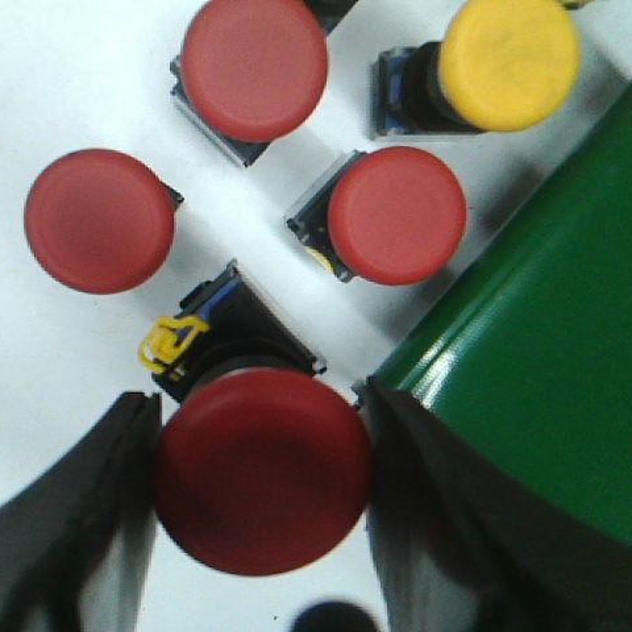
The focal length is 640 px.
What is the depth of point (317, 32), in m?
0.17
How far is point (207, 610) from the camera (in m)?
0.26
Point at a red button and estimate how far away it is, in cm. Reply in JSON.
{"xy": [263, 461], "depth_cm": 10.9}
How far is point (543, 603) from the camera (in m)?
0.06
